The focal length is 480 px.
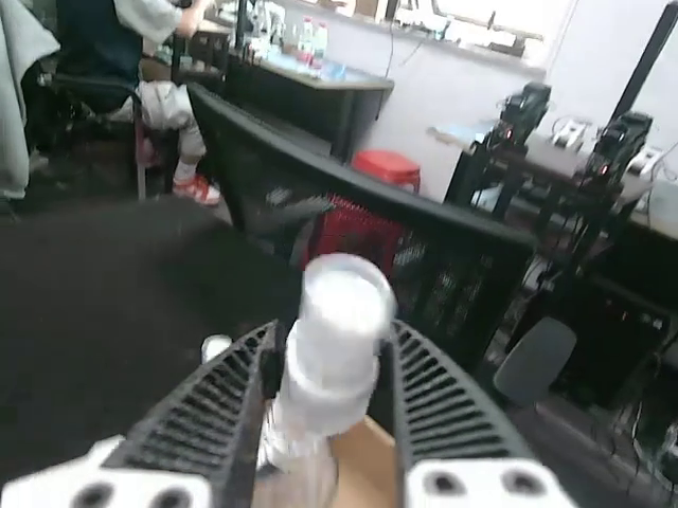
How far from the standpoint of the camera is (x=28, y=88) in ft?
4.951

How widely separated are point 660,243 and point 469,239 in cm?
104.3

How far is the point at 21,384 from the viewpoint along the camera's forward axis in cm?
40.8

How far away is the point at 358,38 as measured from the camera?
214.9 centimetres

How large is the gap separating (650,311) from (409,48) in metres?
1.342

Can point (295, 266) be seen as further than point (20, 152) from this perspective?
No

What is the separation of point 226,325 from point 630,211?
1001 mm

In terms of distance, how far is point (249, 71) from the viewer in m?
2.230

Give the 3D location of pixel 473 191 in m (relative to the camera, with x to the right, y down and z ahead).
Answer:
(0.334, -0.137, 1.142)

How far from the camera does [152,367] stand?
0.451 m

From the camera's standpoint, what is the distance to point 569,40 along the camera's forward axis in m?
1.622

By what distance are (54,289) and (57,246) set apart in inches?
3.45

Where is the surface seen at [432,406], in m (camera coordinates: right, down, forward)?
(0.020, 0.031, 0.095)

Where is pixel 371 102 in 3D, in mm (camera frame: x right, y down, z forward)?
(170, -647, 2115)

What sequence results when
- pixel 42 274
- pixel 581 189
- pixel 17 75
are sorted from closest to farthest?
1. pixel 42 274
2. pixel 581 189
3. pixel 17 75

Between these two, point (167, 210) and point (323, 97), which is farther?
point (323, 97)

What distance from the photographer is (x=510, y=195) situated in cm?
110.1

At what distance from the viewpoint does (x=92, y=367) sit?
17.24 inches

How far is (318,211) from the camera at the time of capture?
20.12 inches

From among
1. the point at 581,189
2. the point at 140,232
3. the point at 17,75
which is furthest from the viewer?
the point at 17,75

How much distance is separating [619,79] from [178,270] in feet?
5.116

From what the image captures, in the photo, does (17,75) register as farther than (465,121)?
No

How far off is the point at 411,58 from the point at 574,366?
1328 millimetres
